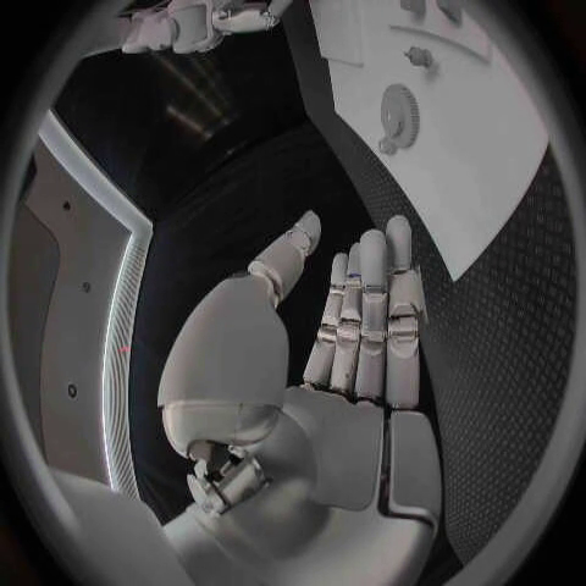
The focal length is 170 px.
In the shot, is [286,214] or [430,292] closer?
[430,292]

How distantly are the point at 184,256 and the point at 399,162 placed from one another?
1631mm

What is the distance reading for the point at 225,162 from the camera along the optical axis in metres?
1.688

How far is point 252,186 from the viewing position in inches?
53.47

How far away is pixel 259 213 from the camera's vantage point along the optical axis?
1.199m

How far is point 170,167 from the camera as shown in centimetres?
147.0

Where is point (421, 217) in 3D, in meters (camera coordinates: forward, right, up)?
(0.168, 0.160, 0.077)

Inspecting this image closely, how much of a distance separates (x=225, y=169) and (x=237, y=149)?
0.235 meters

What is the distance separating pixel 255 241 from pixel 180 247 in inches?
36.54

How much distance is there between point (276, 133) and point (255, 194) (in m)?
0.844

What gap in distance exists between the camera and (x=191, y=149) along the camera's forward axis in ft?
4.660

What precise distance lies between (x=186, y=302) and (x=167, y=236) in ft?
3.313

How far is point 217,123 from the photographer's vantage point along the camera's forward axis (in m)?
1.312

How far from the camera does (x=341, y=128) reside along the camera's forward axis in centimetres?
32.2

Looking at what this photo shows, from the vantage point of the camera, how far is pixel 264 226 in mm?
1134

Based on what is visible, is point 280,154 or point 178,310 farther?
point 280,154

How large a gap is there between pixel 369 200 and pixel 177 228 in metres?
1.981

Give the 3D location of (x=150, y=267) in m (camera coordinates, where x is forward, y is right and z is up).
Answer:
(1.509, -1.706, 0.238)

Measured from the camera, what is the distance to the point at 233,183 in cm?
147.1

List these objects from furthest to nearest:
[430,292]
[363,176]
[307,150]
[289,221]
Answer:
[307,150]
[289,221]
[363,176]
[430,292]

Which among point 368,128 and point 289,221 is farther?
point 289,221

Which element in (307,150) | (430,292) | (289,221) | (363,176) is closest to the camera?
(430,292)

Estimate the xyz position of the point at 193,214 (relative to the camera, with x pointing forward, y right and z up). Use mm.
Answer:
(1533, -1113, 688)
